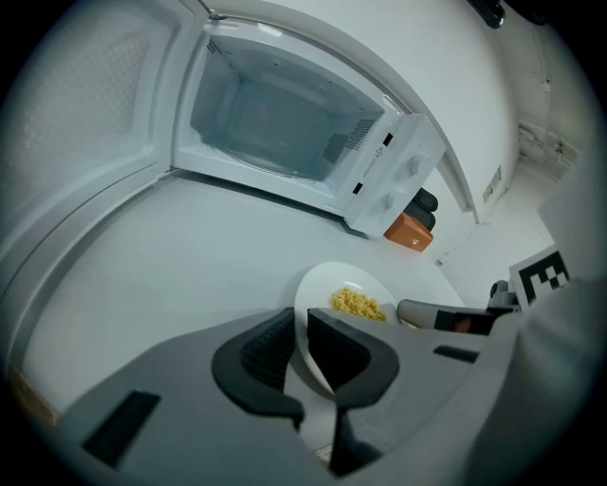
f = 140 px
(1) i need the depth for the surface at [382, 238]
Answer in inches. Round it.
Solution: The camera is 14 inches from the surface at [382, 238].
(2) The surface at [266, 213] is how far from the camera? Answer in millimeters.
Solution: Estimated at 220 millimeters.
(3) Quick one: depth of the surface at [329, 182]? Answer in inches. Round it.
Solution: 11 inches from the camera.
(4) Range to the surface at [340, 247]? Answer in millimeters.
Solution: The depth is 237 millimeters.
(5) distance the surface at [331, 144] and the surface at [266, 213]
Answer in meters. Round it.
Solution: Looks like 0.26 meters.
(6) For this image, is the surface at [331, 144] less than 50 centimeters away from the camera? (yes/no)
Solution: yes
